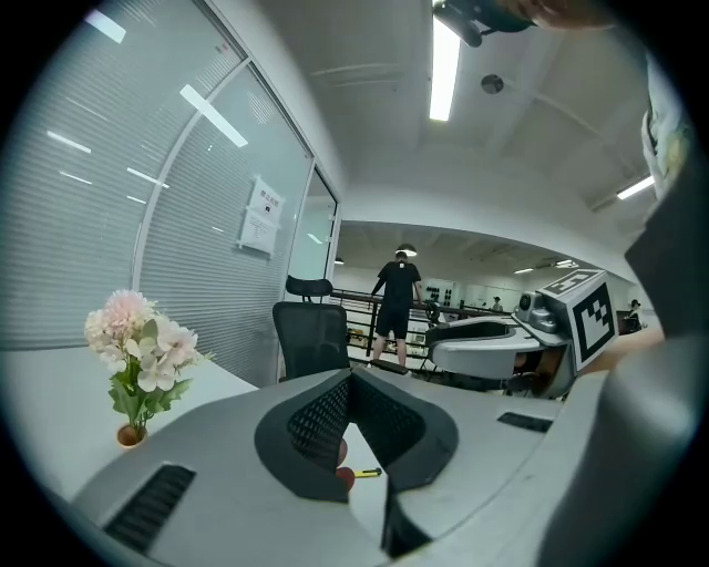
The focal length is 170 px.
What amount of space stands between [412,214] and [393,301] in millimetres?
1364

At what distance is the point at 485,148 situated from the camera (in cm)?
207.8

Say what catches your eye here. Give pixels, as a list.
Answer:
- knife [369, 473]

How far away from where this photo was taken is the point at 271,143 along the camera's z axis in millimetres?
939

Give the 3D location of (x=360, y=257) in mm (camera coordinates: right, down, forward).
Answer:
(154, -764, 4785)

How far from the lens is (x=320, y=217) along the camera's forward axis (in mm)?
2049

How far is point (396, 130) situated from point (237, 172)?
255.3 centimetres

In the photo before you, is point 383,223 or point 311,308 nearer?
point 311,308

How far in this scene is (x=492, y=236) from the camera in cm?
211.0

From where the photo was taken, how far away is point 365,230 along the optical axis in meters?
4.636

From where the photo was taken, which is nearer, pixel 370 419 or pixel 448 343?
pixel 370 419

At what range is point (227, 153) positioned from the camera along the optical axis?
65.8 centimetres

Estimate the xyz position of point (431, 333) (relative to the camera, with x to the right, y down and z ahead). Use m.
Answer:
(0.093, 0.061, 0.189)

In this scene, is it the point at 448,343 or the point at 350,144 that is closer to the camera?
the point at 448,343

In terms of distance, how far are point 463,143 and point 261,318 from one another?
3.949 m

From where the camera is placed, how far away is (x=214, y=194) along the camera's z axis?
67.1 cm

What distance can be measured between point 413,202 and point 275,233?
6.958ft

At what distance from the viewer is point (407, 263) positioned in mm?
2304
